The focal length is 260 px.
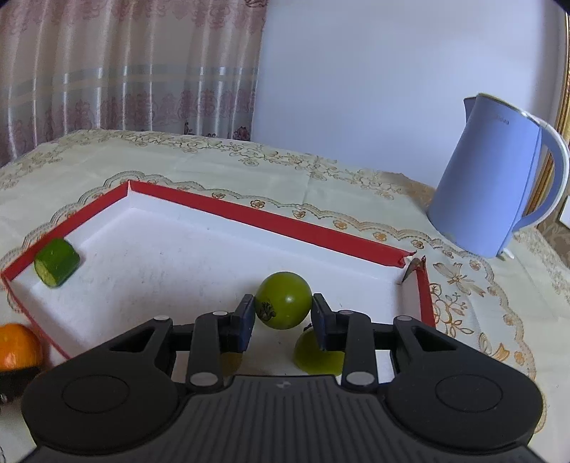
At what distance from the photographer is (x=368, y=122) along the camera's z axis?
3.061ft

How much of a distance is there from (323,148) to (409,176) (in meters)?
0.381

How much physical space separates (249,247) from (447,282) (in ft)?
0.731

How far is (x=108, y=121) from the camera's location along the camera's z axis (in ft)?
2.383

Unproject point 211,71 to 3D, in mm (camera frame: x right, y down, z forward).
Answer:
(-308, -715, 961)

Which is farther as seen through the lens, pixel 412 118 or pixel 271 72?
pixel 271 72

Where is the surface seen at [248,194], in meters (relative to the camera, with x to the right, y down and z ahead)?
(-0.046, -0.055, 0.351)

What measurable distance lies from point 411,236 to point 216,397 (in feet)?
1.118

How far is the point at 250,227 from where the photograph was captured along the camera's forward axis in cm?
25.3

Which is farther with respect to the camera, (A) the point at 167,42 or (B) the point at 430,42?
(A) the point at 167,42

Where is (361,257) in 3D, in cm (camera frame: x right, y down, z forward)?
(7.2, 1.9, 23.8)

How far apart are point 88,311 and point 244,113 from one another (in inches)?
48.41

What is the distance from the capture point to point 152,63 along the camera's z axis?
0.707 m

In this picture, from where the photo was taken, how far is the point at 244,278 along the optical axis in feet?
0.721

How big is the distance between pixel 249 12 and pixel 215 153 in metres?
0.989

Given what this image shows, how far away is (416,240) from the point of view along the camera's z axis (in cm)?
32.4

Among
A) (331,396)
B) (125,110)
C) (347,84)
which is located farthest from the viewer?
(347,84)

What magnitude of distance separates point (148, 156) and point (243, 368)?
1.351 feet

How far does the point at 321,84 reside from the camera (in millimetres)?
961

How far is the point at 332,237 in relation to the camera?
0.786ft

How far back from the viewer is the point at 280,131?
3.811ft

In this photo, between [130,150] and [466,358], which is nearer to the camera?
[466,358]

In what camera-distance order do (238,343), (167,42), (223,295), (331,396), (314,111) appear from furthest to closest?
(314,111) > (167,42) > (223,295) > (238,343) > (331,396)
